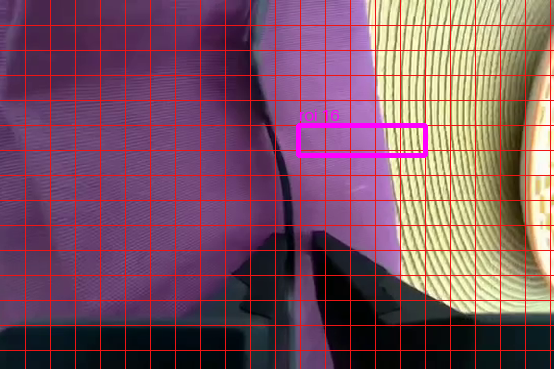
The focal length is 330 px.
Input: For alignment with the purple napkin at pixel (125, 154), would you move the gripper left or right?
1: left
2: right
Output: 1
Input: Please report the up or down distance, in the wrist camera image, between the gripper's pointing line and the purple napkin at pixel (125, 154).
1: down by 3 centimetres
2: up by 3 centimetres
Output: 2
